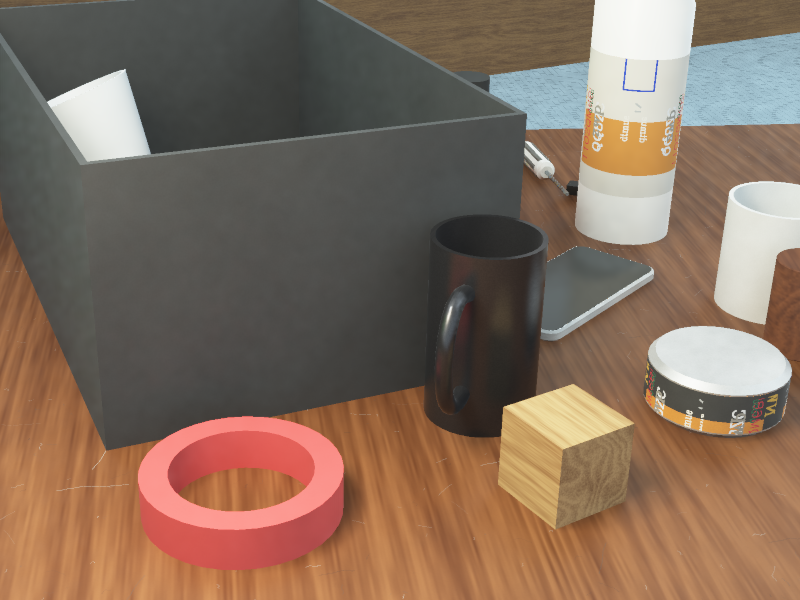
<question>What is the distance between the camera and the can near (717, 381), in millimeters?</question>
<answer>approximately 718 millimetres</answer>
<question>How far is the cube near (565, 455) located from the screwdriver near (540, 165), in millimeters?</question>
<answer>approximately 532 millimetres</answer>
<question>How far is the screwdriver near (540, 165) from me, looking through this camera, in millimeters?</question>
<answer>approximately 1116 millimetres</answer>
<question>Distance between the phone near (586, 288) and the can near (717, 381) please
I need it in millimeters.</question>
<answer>approximately 192 millimetres</answer>
